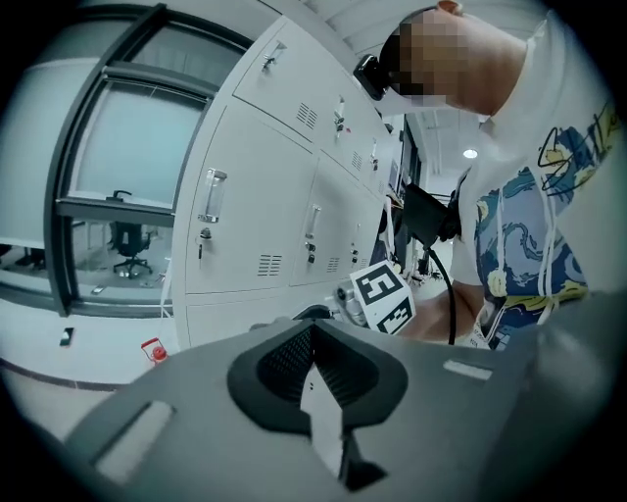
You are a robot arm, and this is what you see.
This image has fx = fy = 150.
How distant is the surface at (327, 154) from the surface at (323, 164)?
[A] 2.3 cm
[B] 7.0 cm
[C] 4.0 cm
C
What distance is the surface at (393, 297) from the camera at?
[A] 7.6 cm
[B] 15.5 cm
B
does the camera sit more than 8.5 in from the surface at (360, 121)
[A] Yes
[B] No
A
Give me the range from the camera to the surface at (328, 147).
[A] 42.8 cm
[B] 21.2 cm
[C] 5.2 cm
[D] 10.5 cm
A
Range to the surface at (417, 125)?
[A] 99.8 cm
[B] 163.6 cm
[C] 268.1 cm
C
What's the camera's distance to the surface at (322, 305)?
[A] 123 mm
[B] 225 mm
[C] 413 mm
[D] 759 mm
B
